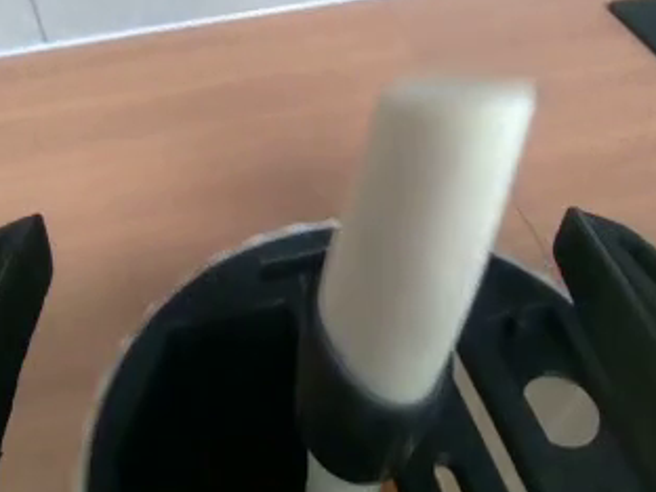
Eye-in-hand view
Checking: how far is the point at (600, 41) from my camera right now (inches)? 25.9 inches
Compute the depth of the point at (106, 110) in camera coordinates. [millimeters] 554 millimeters
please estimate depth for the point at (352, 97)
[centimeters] 59.1 centimeters
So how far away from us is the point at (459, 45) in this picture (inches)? 25.9 inches
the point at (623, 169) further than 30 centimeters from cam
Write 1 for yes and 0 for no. 1
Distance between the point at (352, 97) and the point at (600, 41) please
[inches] 9.8 inches
